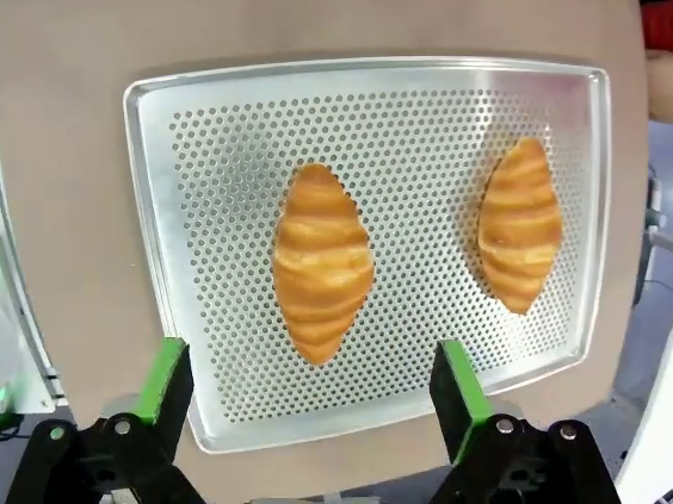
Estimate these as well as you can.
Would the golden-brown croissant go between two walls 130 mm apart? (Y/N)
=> Y
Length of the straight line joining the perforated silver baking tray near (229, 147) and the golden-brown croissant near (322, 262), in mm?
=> ~102 mm
